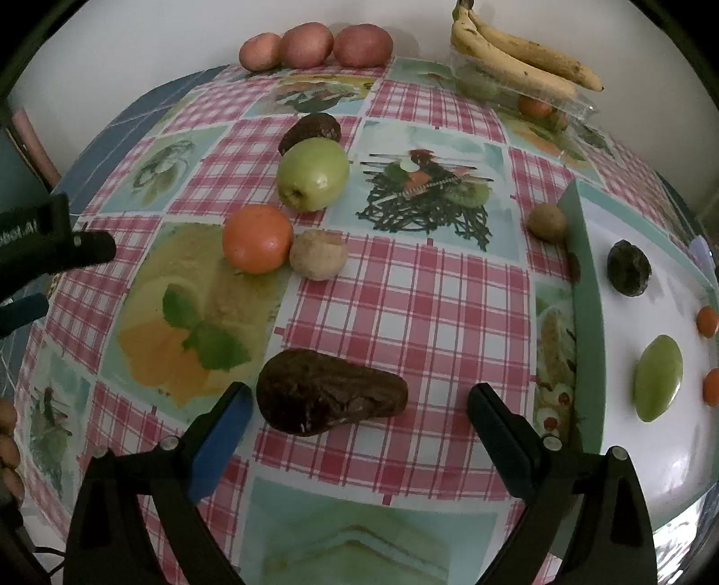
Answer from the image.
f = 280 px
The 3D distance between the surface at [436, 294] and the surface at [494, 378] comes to 2.0 in.
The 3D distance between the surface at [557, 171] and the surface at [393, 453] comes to 9.9 in.
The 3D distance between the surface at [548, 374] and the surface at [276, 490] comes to 5.7 in.
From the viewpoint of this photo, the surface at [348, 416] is 3.7 in away.
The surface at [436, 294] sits 5.3 in from the camera.
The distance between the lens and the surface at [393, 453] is 4.2 in.
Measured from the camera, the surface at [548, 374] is 4.6 in away.
